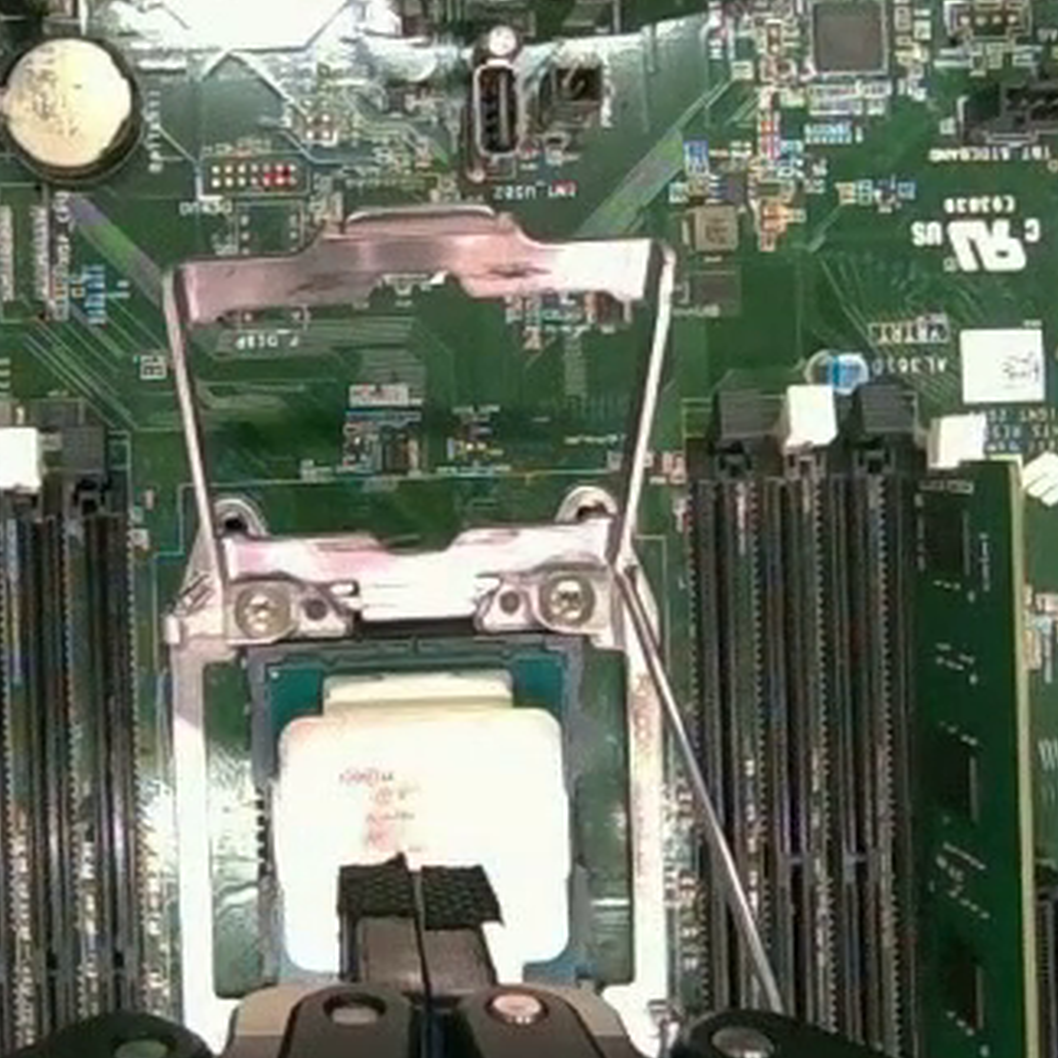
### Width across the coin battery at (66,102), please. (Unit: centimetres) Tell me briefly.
The real-world width of the coin battery at (66,102) is close to 2.3 centimetres.

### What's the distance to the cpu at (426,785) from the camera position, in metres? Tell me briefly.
The range from the camera to the cpu at (426,785) is 0.185 metres.

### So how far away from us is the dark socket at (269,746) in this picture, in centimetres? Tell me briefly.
The camera is separated from the dark socket at (269,746) by 19.9 centimetres.

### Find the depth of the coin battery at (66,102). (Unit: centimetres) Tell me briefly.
The coin battery at (66,102) sits 19.8 centimetres from the camera.

